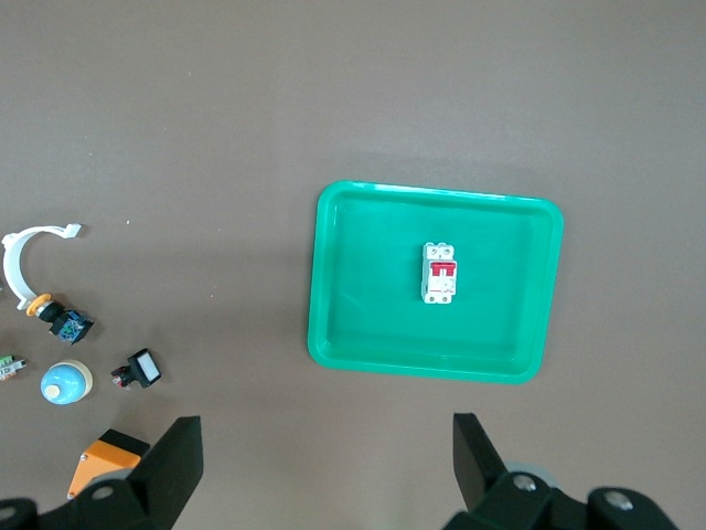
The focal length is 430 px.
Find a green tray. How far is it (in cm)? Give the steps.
Pixel: (371, 322)
Edge pixels: (313, 272), (551, 293)
Size in the image = √((551 − 313)² + (293 − 272)²) = 239 px
Actual size ≈ 32.9 cm
Distance = focal length × actual size / size in the image = 430 × 32.9 / 239 = 59.2 cm
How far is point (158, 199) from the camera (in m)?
0.60
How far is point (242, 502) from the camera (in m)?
0.67
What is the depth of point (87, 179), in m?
0.60
